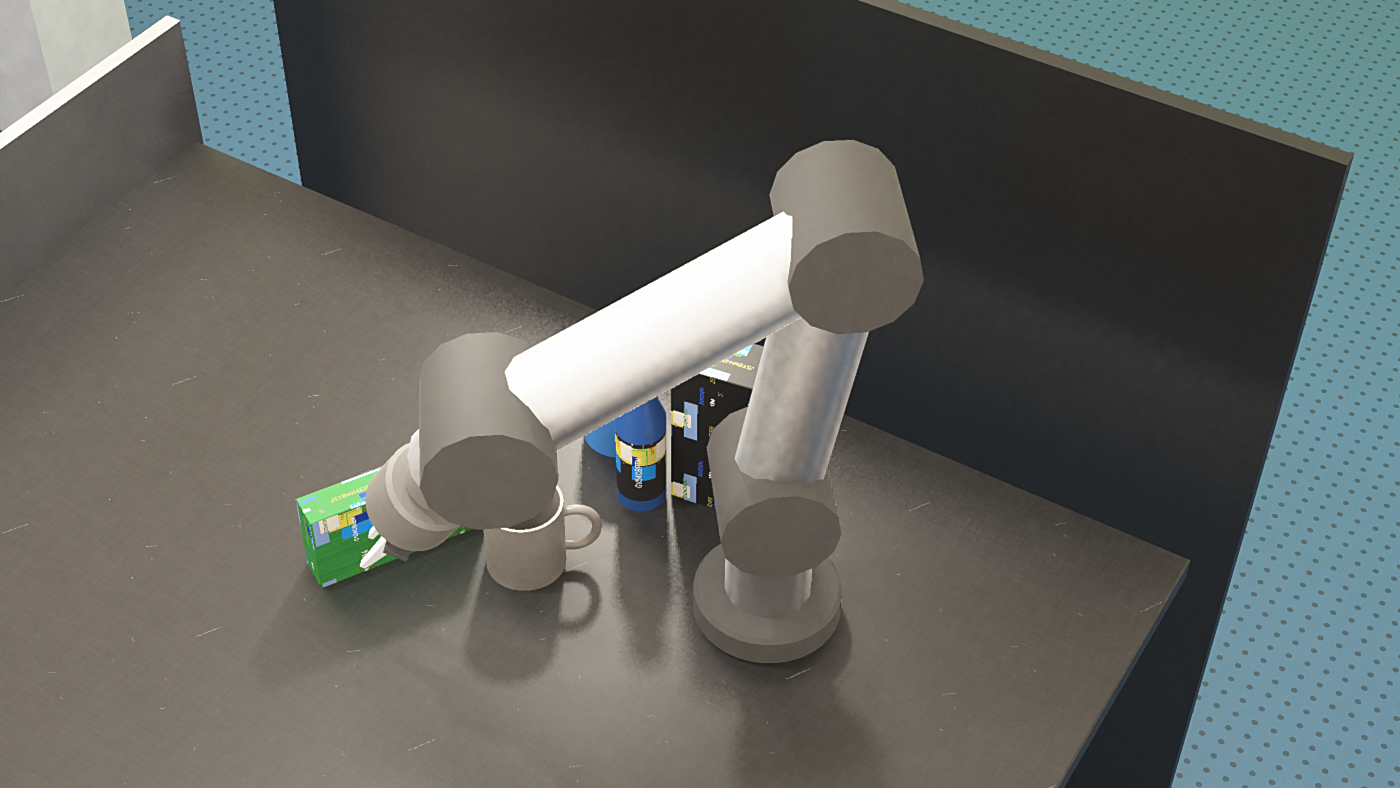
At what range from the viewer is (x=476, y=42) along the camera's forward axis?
246.6 cm

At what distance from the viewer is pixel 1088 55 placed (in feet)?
13.164

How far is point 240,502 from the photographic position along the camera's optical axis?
2.124m

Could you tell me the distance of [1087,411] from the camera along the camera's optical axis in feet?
7.549

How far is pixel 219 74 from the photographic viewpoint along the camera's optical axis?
154.94 inches

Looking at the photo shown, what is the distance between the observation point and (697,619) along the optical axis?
2.007 metres

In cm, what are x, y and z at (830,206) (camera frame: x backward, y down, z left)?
(-165.7, -15.0, -10.4)

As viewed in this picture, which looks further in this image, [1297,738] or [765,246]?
[1297,738]

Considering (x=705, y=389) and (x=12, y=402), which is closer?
(x=705, y=389)

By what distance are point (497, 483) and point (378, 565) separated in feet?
1.483

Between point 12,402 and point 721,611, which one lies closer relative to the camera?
point 721,611

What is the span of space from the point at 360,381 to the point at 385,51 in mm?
514

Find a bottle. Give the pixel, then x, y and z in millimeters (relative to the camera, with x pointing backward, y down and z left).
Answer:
(641, 456), at (-2065, 62, 58)

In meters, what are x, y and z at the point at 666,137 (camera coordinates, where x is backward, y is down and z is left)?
(-2.392, -0.296, 0.039)

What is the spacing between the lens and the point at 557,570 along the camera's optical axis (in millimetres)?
2048

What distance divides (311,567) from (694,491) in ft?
1.284

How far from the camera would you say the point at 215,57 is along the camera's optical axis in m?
3.975

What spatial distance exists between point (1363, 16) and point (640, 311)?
289.0 cm
